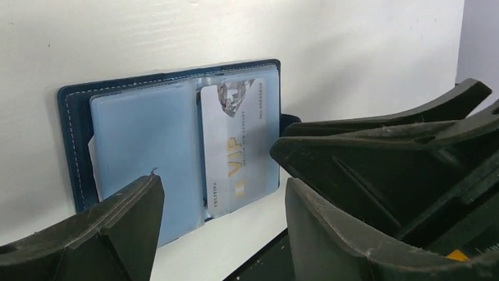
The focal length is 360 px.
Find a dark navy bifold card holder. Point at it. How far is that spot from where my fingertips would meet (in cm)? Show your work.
Where the fingertips would meet: pixel (222, 183), depth ≈ 14.9 cm
Dark navy bifold card holder: pixel (189, 125), depth ≈ 21.1 cm
Ahead = object depth − fingertip depth = 21.1 − 14.9 = 6.2 cm
Right of the fingertips ≈ -2.2 cm
Down from the fingertips ≈ -2.7 cm
Total distance = √(ahead² + right² + down²) = √(6.2² + (-2.2)² + (-2.7)²) = 7.1 cm
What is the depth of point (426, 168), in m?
0.178
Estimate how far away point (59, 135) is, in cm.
16.7
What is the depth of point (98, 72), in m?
0.174
